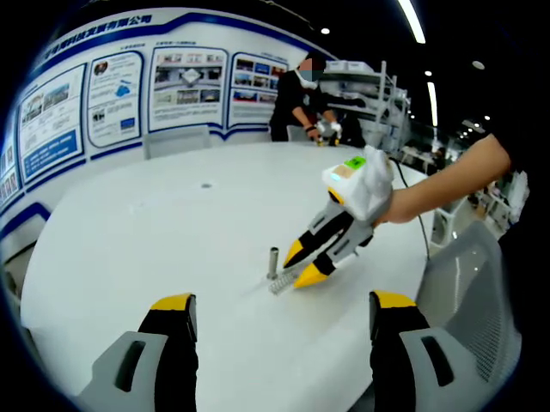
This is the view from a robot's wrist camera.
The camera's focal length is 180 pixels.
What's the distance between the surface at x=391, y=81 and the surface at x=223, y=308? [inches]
Approximately 118.0 inches.

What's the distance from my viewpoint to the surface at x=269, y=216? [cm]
It's about 41.7 centimetres away.

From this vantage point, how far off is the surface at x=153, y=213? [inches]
Looks like 14.8 inches.

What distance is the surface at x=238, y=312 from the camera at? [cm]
20.7 centimetres.

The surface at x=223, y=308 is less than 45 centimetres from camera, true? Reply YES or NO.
YES

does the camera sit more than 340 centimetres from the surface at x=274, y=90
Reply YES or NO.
NO

